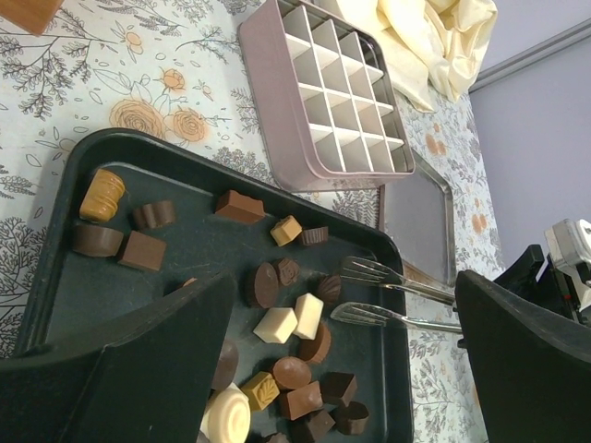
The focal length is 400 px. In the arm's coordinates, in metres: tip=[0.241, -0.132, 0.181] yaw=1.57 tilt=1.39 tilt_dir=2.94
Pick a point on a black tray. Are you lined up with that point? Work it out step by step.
Black tray: at (89, 290)
Where the gripper would land, going straight down: (145, 328)
Error right in the image ≈ -0.038 m
Error up in the image ≈ 0.018 m
Image right, in the arm's axes = (cos(yaw), sin(yaw)) = (cos(1.57), sin(1.57)) = (0.001, 1.000)
Image up, in the arm's axes = (-sin(yaw), cos(yaw)) = (-1.000, 0.001)
Move = error right × image right + error up × image up = -0.038 × (0.001, 1.000) + 0.018 × (-1.000, 0.001) = (-0.018, -0.038) m
Goal = tip + move = (0.241, -0.132) + (-0.018, -0.038) = (0.223, -0.170) m
Distance to move = √((-0.018)² + (-0.038)²) = 0.042 m
Lined up (within 0.02 m)? 0.042 ≥ 0.02, so no
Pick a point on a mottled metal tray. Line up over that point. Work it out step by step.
Mottled metal tray: at (416, 214)
Where the gripper would land, going straight down: (145, 328)
Error right in the image ≈ 0.341 m
Error up in the image ≈ 0.208 m
Image right, in the arm's axes = (cos(yaw), sin(yaw)) = (cos(1.57), sin(1.57)) = (0.001, 1.000)
Image up, in the arm's axes = (-sin(yaw), cos(yaw)) = (-1.000, 0.001)
Move = error right × image right + error up × image up = 0.341 × (0.001, 1.000) + 0.208 × (-1.000, 0.001) = (-0.208, 0.341) m
Goal = tip + move = (0.241, -0.132) + (-0.208, 0.341) = (0.033, 0.209) m
Distance to move = √((-0.208)² + 0.341²) = 0.399 m
Already lined up (within 0.02 m)? 0.399 ≥ 0.02, so no
